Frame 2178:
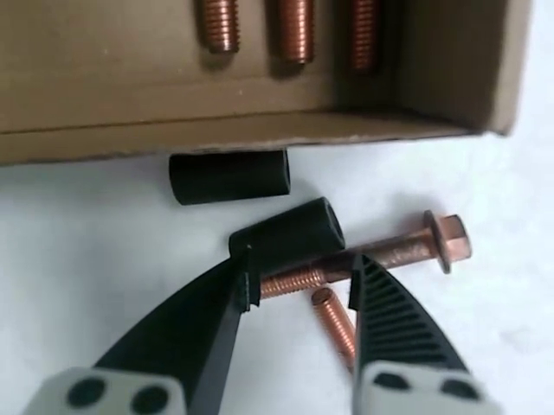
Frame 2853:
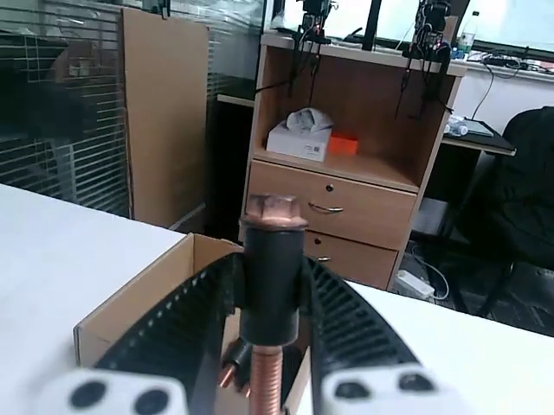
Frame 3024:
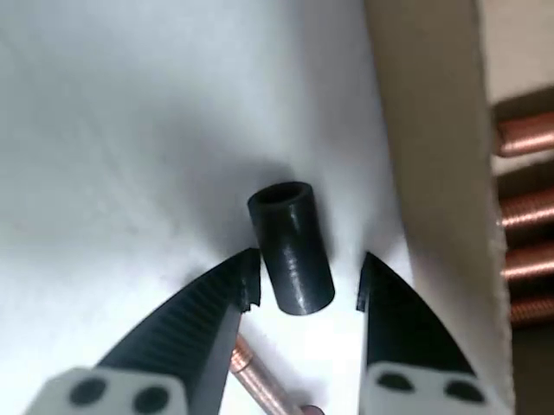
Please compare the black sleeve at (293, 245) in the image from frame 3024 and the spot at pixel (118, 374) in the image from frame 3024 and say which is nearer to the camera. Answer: The spot at pixel (118, 374) in the image from frame 3024 is nearer.
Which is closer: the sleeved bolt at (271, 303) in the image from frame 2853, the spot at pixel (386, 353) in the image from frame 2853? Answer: The spot at pixel (386, 353) in the image from frame 2853 is closer to the camera.
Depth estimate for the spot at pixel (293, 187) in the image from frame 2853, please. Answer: Close to 123 centimeters.
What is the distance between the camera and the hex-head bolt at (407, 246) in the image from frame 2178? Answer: It's about 12 centimeters away.
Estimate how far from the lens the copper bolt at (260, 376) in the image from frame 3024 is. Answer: I'd say 14 centimeters.
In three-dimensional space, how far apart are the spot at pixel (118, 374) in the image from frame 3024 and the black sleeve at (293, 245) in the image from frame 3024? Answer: Estimated: 6 centimeters.
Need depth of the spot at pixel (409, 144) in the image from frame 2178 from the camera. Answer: The camera is 12 centimeters from the spot at pixel (409, 144) in the image from frame 2178.
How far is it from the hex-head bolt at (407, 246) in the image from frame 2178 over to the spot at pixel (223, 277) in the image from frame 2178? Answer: I'd say 6 centimeters.
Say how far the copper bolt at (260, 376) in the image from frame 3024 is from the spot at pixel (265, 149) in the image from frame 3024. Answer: I'd say 8 centimeters.
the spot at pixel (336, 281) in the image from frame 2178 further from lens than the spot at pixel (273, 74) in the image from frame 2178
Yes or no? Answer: Yes
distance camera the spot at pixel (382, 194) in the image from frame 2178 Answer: 12 centimeters from the camera.
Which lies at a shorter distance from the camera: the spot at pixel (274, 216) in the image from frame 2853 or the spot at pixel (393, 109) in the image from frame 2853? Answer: That's the spot at pixel (274, 216) in the image from frame 2853.
